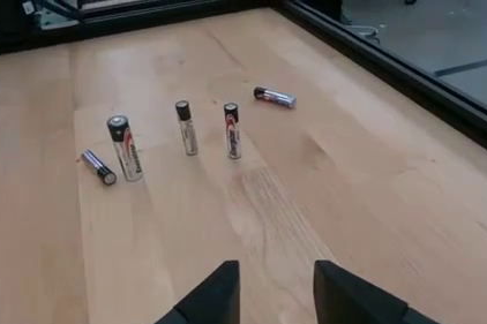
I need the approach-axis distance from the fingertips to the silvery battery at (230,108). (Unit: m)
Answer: 0.176 m.
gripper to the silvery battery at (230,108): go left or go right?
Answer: Left.
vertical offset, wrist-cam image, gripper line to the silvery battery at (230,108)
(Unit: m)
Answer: 0.028 m up.
